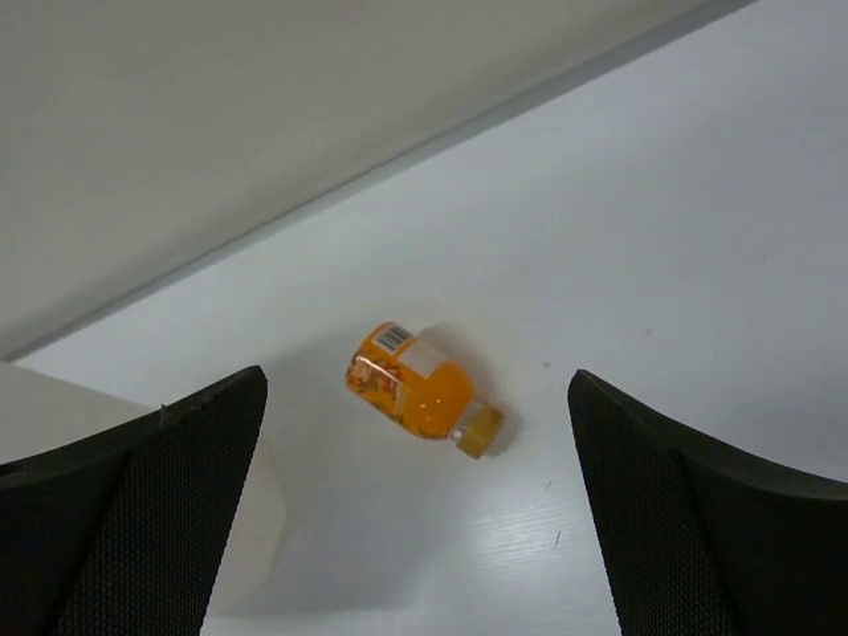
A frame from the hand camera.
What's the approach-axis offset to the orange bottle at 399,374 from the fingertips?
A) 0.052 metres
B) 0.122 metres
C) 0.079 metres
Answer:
B
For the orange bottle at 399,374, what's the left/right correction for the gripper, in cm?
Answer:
Left by 2.0 centimetres
